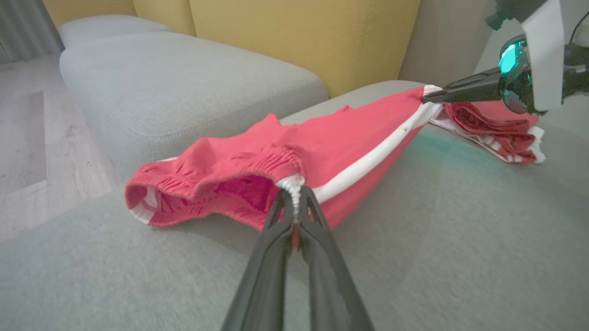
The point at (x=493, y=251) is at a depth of 18.6 cm.
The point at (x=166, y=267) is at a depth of 17.0 cm.
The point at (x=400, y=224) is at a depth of 20.2 cm.
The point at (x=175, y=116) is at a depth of 44.0 cm.
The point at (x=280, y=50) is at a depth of 83.4 cm.
